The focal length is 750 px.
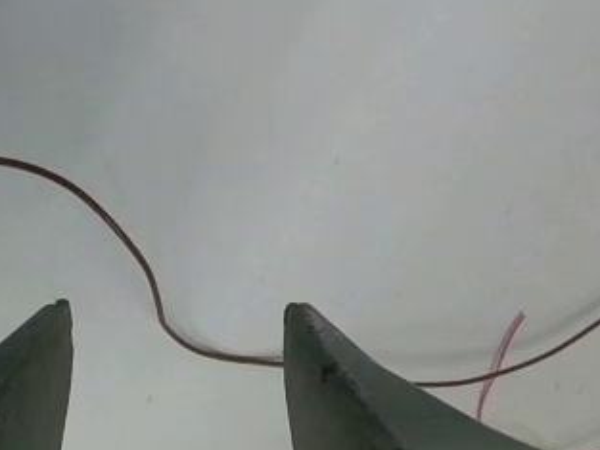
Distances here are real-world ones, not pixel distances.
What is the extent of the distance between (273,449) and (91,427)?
0.217 feet

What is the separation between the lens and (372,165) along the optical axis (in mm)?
252

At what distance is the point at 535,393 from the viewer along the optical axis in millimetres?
309

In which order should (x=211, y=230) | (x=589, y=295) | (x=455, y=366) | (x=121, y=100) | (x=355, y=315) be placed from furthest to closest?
(x=589, y=295) → (x=455, y=366) → (x=355, y=315) → (x=211, y=230) → (x=121, y=100)

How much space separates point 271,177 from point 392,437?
0.514 feet

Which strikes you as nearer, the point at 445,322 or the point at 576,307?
the point at 445,322

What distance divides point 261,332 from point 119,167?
0.241ft

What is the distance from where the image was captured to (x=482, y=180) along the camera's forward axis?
27.3 centimetres

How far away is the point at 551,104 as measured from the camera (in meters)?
0.278

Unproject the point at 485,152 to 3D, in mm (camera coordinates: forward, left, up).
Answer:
(271, -63, 25)

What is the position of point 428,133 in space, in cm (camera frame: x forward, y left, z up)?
(25.8, -4.2, 3.1)

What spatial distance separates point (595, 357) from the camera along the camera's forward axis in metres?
0.318

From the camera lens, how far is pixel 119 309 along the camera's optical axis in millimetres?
223

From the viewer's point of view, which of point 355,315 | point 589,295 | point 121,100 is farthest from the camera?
point 589,295

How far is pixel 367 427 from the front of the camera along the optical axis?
0.291ft

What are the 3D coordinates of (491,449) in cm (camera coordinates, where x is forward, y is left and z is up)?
(8.4, -2.0, -2.4)

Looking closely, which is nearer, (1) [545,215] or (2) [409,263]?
(2) [409,263]

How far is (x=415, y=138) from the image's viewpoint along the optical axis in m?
0.257

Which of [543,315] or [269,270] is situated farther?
[543,315]

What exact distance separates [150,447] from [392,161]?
12.3cm

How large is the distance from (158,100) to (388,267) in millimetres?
100

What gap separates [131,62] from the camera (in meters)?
0.208
